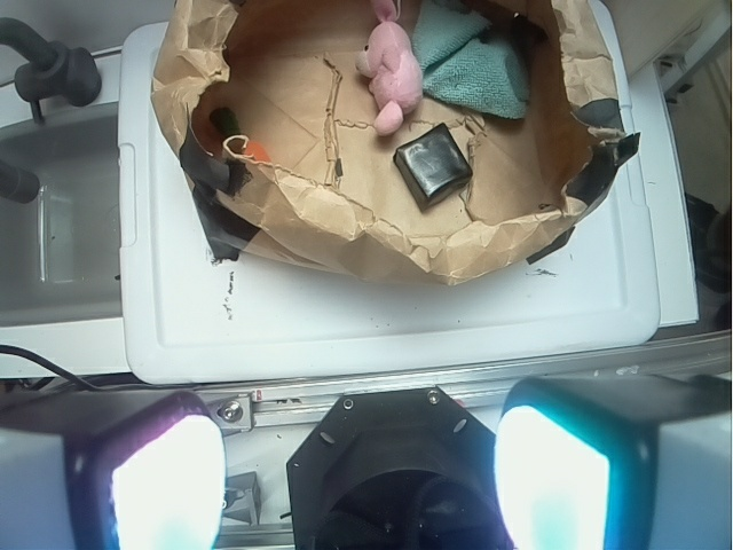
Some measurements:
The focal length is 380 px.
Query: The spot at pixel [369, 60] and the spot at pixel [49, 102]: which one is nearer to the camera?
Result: the spot at pixel [369, 60]
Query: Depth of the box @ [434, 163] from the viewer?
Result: approximately 0.276 m
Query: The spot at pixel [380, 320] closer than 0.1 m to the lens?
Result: no
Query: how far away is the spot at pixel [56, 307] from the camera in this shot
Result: approximately 0.307 m
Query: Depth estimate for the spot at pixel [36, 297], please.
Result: approximately 0.309 m
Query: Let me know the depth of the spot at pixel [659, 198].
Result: approximately 0.289 m
